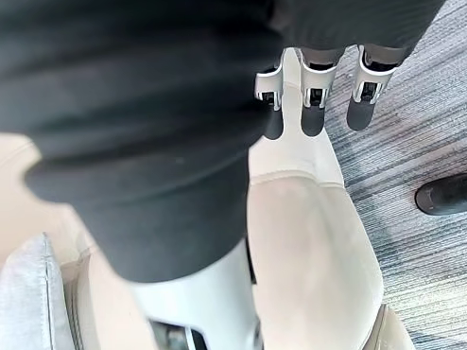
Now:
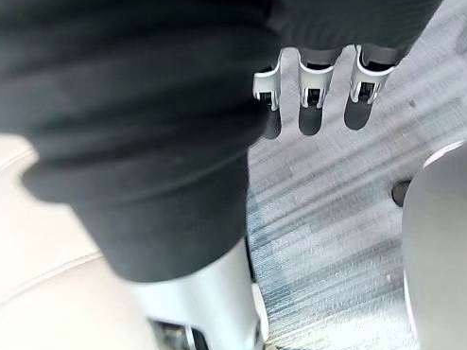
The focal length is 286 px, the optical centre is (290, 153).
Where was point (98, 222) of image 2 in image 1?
on the gripper
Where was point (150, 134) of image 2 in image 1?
on the gripper
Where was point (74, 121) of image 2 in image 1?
on the gripper
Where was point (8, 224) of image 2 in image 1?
hidden
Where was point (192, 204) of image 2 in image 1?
on the gripper
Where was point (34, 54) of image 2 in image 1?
on the gripper
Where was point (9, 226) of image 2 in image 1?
hidden
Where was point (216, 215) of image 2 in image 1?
on the gripper
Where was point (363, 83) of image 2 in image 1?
on the gripper
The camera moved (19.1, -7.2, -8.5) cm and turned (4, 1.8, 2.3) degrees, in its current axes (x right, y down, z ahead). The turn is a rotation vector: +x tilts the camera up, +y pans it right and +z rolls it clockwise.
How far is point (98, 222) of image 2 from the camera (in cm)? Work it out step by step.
In image 1: it moves with the camera, so can't triangulate
Depth by eye ≈ 6.0 cm
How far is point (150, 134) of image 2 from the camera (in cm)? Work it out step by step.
In image 1: it moves with the camera, so can't triangulate
Depth by eye ≈ 5.5 cm
